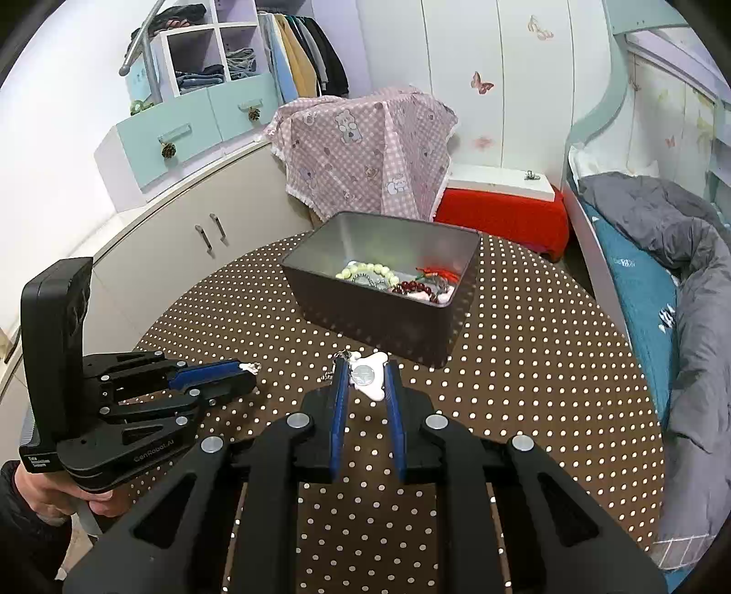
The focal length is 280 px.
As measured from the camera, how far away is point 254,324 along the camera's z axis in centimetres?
27.5

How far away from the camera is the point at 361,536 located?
0.410 ft

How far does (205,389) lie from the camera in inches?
5.94

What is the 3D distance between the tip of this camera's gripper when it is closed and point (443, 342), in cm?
7.8

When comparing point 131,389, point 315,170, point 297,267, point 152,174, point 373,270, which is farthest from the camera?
point 315,170

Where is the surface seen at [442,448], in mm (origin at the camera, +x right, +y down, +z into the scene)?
(22, 43, 71)

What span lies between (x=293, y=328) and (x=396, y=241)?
0.422 ft

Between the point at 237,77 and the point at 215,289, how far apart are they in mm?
1032

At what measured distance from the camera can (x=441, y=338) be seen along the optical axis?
18.3cm

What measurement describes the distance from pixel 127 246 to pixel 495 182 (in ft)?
4.844

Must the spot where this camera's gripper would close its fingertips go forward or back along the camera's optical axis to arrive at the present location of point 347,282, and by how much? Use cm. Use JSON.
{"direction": "forward", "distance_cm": 6.3}

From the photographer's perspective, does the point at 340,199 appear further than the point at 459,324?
Yes

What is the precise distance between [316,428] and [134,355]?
0.607 feet

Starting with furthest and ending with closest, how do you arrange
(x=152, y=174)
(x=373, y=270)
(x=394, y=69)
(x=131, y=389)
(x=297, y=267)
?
(x=394, y=69), (x=152, y=174), (x=373, y=270), (x=297, y=267), (x=131, y=389)

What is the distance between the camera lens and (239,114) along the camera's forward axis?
0.840 m

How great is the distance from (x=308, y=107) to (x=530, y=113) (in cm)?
111.8

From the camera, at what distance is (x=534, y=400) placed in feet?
0.556

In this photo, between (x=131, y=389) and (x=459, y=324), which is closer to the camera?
(x=131, y=389)

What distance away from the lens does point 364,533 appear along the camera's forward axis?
126 millimetres

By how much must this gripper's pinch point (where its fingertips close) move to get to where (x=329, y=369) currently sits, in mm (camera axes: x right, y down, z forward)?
(-29, 21, 93)

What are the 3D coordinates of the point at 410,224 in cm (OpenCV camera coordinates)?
(4.1, -6.5, 24.3)

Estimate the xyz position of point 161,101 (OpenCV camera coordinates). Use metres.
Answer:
(-0.669, -0.647, 0.568)

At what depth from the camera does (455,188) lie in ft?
4.137

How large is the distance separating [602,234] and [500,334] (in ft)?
3.150

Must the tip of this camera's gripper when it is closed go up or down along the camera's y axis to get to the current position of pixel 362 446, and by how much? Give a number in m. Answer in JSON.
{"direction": "down", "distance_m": 0.063}

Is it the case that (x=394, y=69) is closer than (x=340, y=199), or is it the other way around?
(x=340, y=199)

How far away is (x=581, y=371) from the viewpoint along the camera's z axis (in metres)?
0.174
